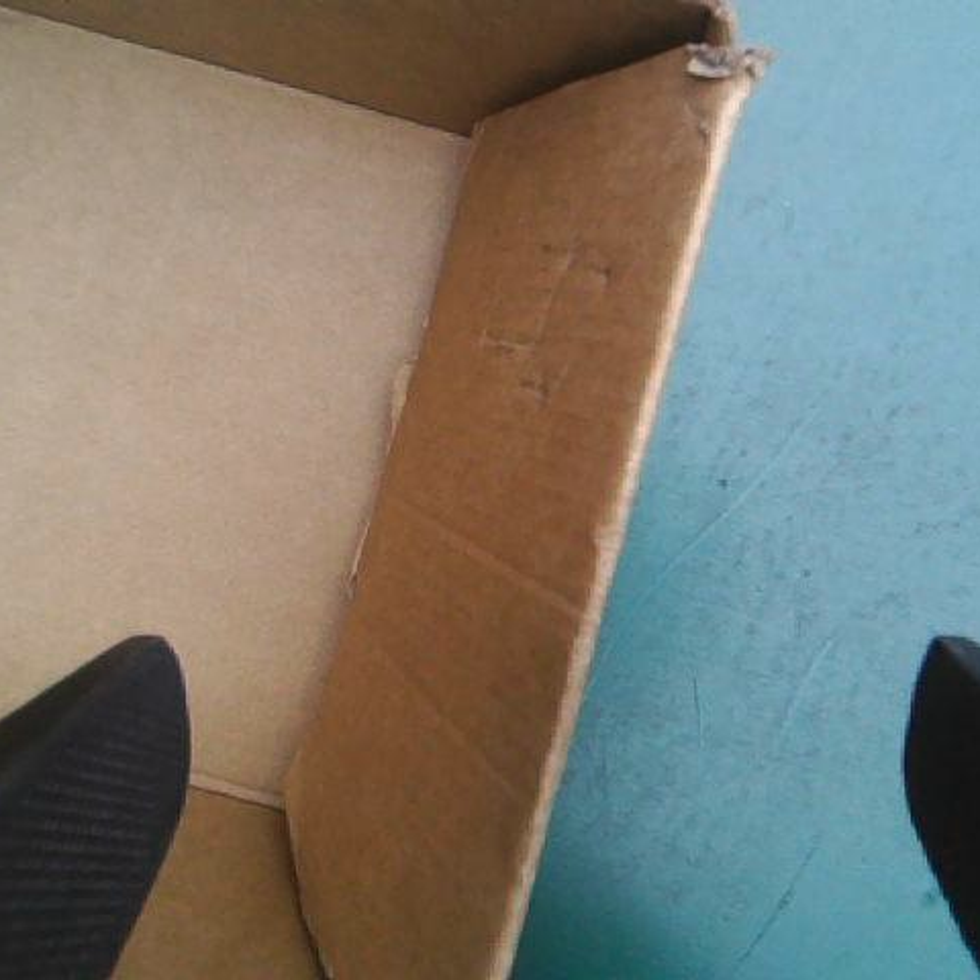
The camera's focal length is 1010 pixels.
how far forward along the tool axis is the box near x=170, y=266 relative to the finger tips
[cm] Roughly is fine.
roughly 16 centimeters
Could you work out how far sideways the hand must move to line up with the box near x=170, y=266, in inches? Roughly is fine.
left 4 inches
